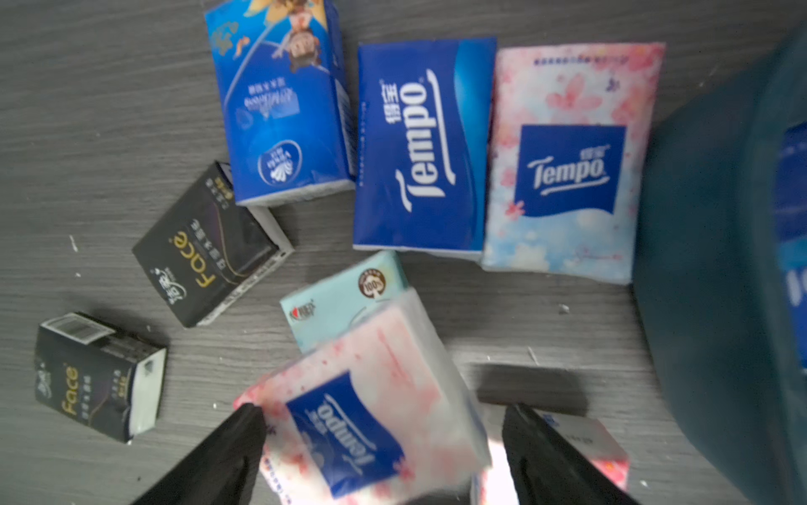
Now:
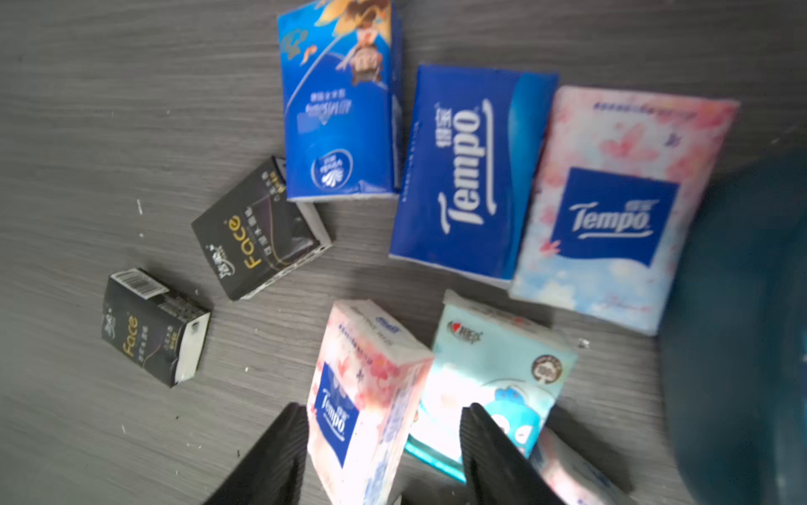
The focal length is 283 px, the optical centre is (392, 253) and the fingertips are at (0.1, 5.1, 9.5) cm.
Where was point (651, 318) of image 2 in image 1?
[623, 265]
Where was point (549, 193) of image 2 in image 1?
[505, 155]
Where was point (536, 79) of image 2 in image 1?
[476, 45]
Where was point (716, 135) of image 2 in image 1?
[650, 75]
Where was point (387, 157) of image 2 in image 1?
[338, 143]
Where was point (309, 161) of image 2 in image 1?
[255, 157]
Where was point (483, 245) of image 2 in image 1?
[449, 218]
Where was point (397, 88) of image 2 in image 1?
[341, 75]
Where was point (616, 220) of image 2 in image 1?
[573, 171]
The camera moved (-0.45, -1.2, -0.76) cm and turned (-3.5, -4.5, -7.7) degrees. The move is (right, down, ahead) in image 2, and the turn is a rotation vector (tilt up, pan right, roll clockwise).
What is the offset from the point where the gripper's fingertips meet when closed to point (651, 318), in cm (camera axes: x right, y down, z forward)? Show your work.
In image 1: (623, 265)
Lens distortion: small, but non-square pixels can throw off triangulation
Depth ≈ 9.8 cm
Right of the camera ≈ 9.0 cm
Down from the camera ≈ 2.1 cm
From the fingertips = (right, down, depth) - fingertips = (9.0, 2.1, 9.8) - (0.1, 5.1, 9.5) = (8.9, -3.0, 0.3) cm
Would closing now pinch that exact spot? no
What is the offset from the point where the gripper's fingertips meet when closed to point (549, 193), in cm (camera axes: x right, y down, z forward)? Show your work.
In image 1: (505, 155)
Lens distortion: small
Without the rotation = (505, 155) rotated by (3.5, 4.5, 7.7) degrees = (549, 150)
Parallax in y = 150 - 193 = -43 px
Pixels from centre = 150 - 253 = -103 px
Depth = (focal length · move down - pixels from centre · move ahead) / parallax = (283 · (-1.2) - (-103) · (-0.76)) / (-43) = (-339.6 - 78.28) / (-43) = -417.88 / (-43) = 9.7 cm
Right of the camera ≈ 5.4 cm
Down from the camera ≈ -1.9 cm
From the fingertips = (right, down, depth) - fingertips = (5.4, -1.9, 9.7) - (0.1, 5.1, 9.5) = (5.3, -7.0, 0.2) cm
Would closing now pinch that exact spot? no
